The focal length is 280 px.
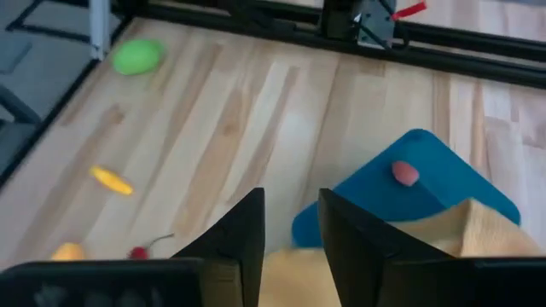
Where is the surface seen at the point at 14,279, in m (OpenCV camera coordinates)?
(-0.032, 0.016, 0.034)

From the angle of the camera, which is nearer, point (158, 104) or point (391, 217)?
point (391, 217)

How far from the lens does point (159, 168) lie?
14.10 inches

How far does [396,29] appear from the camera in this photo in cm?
42.3

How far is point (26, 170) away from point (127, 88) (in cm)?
16.9

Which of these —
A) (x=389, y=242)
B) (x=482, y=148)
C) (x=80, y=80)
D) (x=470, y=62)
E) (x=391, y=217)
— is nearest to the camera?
(x=389, y=242)

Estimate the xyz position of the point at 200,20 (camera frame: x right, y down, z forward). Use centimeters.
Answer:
(-12.0, -22.0, 46.7)

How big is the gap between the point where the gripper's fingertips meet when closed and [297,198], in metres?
0.228

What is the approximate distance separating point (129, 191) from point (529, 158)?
1.632 feet

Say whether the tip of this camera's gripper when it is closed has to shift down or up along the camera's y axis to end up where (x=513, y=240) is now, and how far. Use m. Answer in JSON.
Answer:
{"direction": "down", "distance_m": 0.055}

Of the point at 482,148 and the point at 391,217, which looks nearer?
the point at 391,217

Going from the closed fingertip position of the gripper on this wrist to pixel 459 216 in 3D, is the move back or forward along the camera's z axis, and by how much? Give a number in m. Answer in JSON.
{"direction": "forward", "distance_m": 0.148}

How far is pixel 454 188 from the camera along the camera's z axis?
294 millimetres

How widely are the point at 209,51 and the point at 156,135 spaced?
0.540 ft

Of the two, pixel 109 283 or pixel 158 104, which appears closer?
pixel 109 283

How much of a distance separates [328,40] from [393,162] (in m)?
0.215

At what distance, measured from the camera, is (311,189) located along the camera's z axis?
1.105 ft

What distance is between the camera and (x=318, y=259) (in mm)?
225

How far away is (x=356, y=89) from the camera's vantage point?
1.318 feet

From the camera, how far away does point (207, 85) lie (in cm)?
41.6

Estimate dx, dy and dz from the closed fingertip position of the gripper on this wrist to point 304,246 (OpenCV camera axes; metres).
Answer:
(0.021, 0.073, 0.156)

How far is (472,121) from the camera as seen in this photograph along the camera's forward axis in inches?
14.57

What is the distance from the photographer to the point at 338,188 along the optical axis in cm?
31.7

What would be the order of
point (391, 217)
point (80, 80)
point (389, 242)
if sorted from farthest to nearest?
1. point (80, 80)
2. point (391, 217)
3. point (389, 242)

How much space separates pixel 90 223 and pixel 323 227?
1.100ft

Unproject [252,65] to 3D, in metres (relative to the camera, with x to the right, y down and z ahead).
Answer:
(-0.031, -0.132, 0.431)

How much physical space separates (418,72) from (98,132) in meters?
0.470
